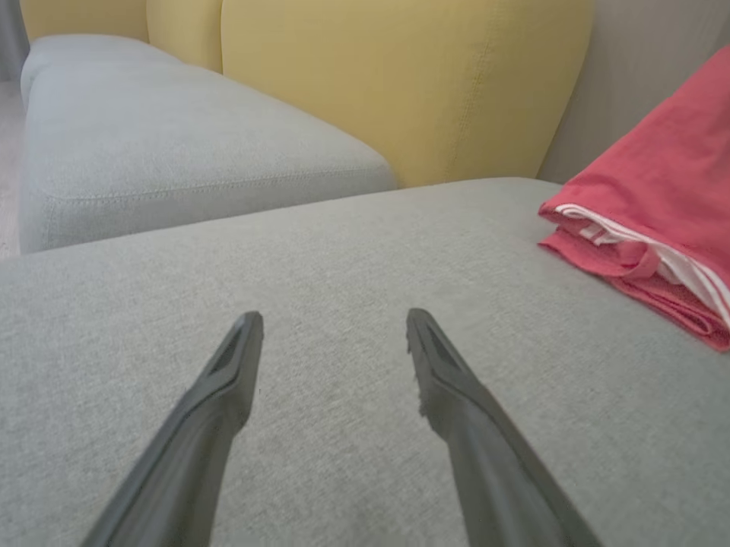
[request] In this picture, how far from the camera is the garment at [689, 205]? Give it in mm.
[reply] Approximately 292 millimeters.
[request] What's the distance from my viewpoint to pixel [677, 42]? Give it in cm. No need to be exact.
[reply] 63 centimeters, roughly.
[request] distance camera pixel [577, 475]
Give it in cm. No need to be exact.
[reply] Approximately 15 centimeters.
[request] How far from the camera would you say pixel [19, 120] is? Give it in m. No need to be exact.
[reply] I'd say 1.68 meters.
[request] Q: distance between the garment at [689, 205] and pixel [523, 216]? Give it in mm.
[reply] Around 139 millimeters.
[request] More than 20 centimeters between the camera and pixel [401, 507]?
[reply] No.
